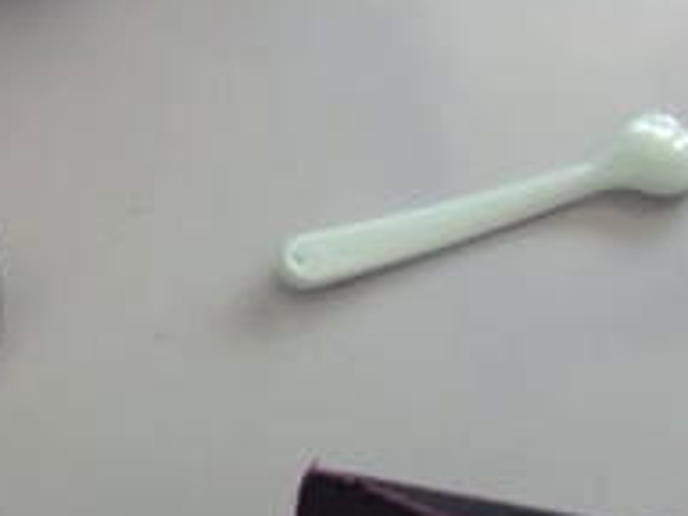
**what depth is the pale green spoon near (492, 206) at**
21.2 cm

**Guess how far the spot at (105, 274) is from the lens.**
18.5 cm

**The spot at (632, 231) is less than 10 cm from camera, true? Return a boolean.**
false

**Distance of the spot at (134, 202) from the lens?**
19.3 cm

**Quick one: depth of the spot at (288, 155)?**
20.6 cm

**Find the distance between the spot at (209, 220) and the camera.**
19.5 cm

